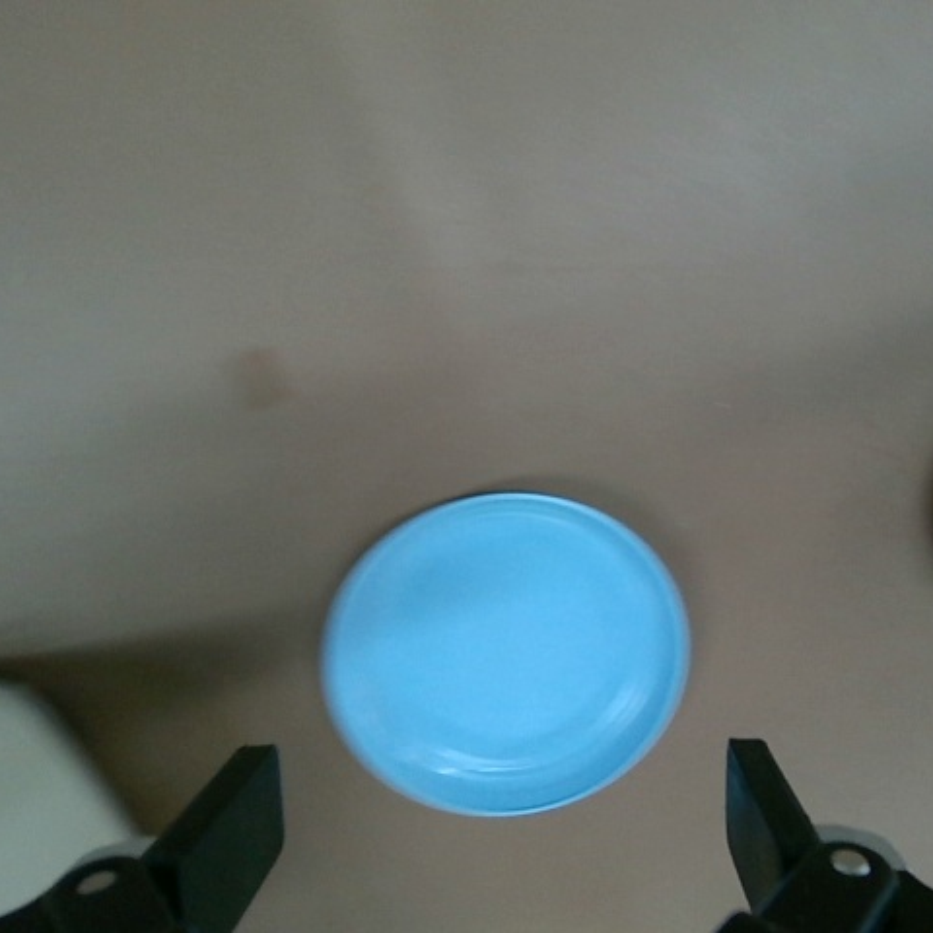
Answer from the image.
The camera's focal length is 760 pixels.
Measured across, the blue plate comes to 20.3 cm.
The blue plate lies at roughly 43.5 cm from the camera.
